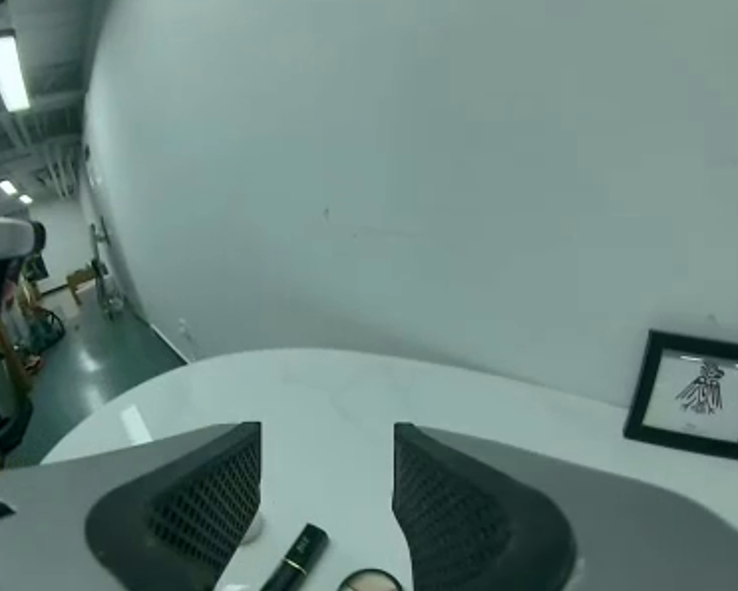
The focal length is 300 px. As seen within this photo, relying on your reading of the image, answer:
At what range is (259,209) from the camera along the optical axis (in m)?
0.59

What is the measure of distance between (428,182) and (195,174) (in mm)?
695

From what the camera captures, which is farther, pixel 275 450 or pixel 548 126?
pixel 275 450

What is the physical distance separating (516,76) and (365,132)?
20.1cm

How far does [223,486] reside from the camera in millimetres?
78

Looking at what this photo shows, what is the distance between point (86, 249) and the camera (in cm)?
347.3

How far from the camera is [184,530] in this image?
0.191ft

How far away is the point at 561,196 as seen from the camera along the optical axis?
27.5 centimetres

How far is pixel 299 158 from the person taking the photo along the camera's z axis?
46.7cm

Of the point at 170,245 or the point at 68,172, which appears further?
the point at 68,172

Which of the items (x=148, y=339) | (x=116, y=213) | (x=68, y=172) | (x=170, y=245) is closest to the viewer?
(x=170, y=245)

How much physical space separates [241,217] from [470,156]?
1.737ft

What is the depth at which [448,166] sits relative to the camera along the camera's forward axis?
1.096ft

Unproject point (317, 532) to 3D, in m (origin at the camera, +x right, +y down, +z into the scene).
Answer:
(-0.036, 0.196, 0.210)

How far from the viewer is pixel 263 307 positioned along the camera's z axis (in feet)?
2.40

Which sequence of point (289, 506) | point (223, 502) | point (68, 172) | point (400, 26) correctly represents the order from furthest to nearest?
point (68, 172), point (400, 26), point (289, 506), point (223, 502)

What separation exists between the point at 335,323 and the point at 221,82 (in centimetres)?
56.8

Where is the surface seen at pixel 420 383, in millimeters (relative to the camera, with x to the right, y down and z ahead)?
(71, 118, 404)

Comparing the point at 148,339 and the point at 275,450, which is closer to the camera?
the point at 275,450

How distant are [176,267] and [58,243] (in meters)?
4.52

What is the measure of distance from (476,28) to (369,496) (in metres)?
0.48

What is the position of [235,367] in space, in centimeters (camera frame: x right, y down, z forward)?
(-22.5, 12.6, 47.5)

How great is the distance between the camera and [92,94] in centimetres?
133.5
